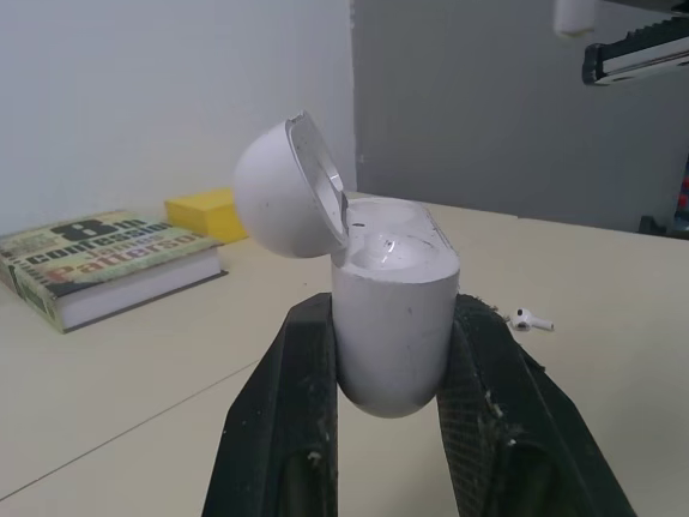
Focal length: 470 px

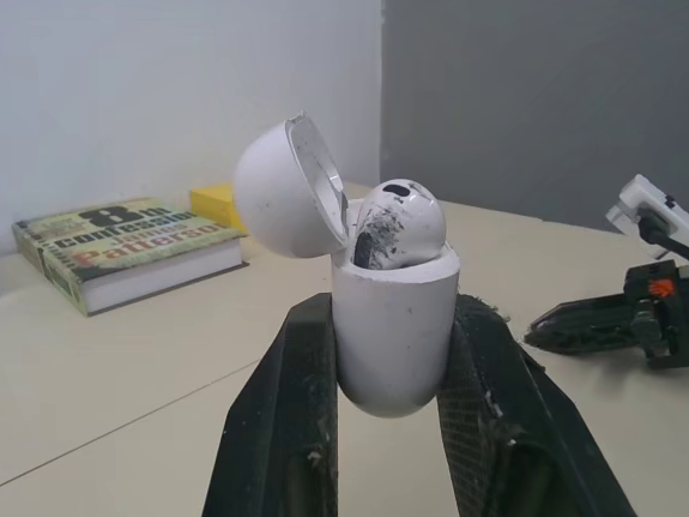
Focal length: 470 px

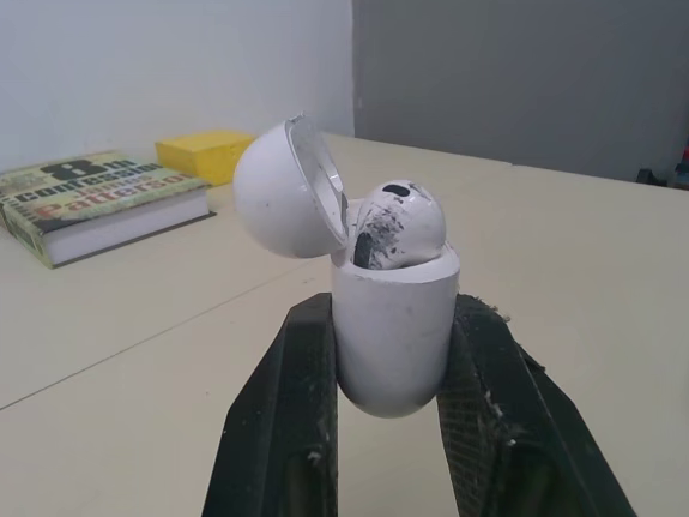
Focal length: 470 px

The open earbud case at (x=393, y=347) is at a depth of 7.0 centimeters.
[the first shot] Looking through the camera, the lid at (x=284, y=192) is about 6.6 centimeters away.
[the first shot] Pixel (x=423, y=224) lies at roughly 8.0 centimeters from the camera.
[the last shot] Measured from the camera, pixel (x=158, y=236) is 44.9 centimeters away.
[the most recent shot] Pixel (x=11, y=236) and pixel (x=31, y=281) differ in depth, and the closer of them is pixel (x=31, y=281).
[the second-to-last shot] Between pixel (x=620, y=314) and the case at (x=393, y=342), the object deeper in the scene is pixel (x=620, y=314).
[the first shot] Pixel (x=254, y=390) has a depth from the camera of 6.6 centimeters.
